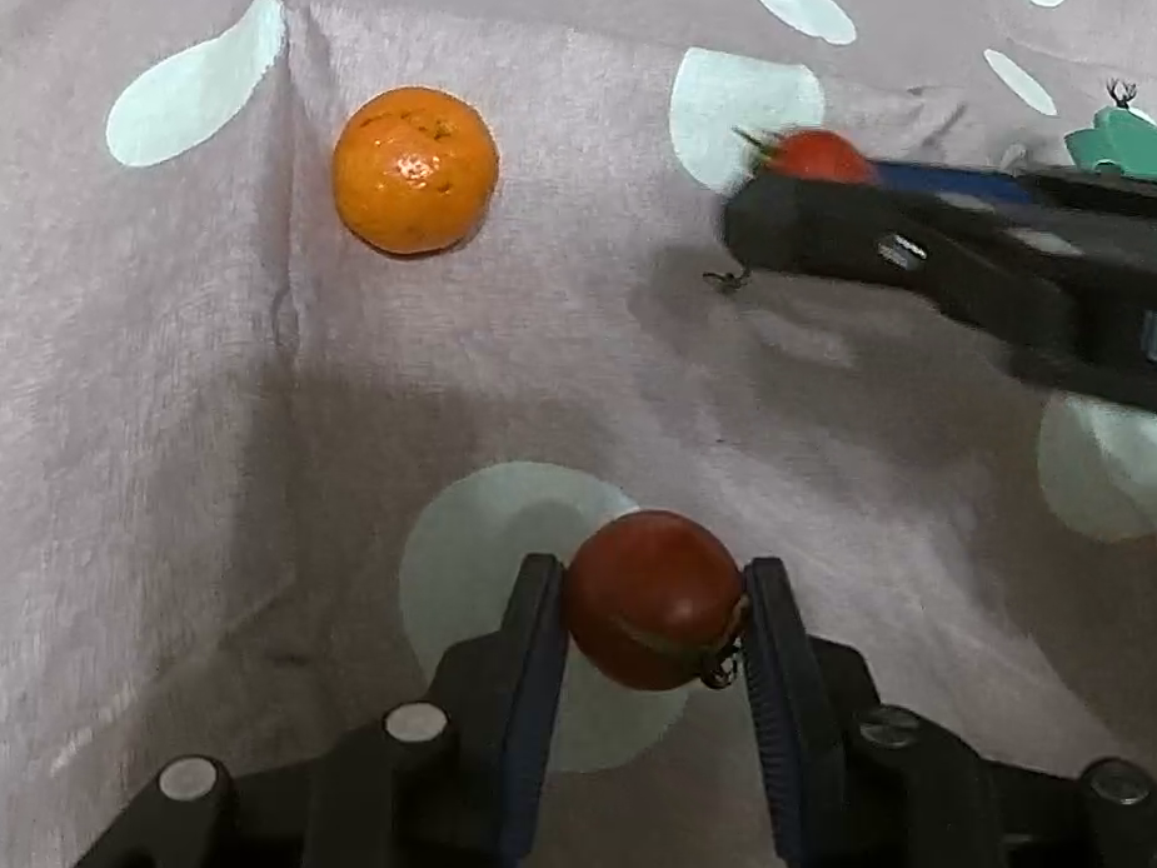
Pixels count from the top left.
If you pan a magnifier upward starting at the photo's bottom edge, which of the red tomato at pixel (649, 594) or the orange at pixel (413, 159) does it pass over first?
The red tomato.
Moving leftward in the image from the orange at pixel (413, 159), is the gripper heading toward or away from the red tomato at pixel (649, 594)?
Away from.
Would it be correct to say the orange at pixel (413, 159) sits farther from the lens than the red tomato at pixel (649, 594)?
Yes.
